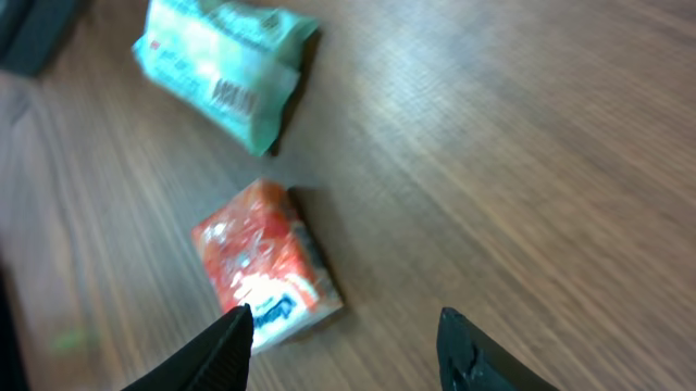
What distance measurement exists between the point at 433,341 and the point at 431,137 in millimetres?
93

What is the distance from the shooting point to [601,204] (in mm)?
133

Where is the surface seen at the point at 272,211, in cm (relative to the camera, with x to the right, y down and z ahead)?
(-3.5, 0.8, 16.9)

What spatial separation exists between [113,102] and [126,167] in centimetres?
6.5

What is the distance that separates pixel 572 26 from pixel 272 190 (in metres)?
0.152

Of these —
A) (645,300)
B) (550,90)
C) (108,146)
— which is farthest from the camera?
(108,146)

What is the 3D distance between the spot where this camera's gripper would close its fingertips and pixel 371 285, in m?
0.077

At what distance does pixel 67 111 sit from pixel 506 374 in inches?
15.95

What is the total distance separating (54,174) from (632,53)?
0.423 m

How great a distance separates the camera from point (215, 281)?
0.576 feet

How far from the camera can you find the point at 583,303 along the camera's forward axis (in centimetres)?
13.2

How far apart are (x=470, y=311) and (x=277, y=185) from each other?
0.112 metres

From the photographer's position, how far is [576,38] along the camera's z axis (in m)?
0.145

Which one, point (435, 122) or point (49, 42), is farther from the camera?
point (49, 42)

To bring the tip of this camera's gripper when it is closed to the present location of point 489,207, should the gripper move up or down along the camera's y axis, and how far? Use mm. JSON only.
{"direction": "up", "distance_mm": 29}

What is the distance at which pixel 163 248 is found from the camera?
0.789ft

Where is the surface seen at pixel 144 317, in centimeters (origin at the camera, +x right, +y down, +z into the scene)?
(-13.8, 8.5, 24.0)

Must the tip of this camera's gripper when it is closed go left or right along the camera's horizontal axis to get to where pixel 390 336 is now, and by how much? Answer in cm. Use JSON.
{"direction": "right", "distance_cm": 2.2}

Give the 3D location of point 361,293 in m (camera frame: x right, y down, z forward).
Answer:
(0.008, 0.048, 0.172)

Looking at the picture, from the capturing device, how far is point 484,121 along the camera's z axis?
0.157 meters

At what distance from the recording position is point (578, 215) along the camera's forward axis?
0.447ft

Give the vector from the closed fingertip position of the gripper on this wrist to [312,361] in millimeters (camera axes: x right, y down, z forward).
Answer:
(-16, 50, 84)

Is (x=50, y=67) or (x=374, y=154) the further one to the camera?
(x=50, y=67)

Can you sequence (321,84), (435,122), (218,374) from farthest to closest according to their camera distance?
(321,84) > (435,122) > (218,374)

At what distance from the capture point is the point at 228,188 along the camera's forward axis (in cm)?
22.0

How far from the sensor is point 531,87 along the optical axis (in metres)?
0.150

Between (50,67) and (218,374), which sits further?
(50,67)
